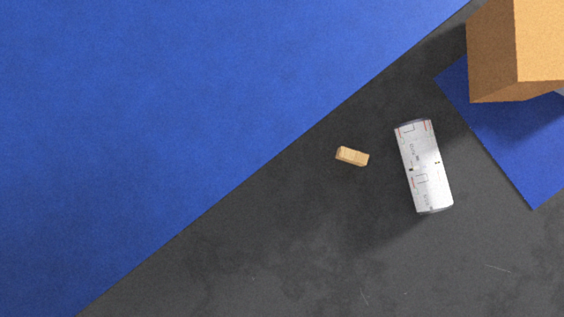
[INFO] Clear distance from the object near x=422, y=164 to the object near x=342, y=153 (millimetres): 50
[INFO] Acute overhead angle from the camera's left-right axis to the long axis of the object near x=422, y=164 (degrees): 75
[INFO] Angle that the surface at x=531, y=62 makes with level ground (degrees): 0
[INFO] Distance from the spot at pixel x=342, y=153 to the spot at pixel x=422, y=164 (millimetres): 116
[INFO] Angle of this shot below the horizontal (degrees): 88
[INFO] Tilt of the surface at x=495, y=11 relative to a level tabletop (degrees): 90
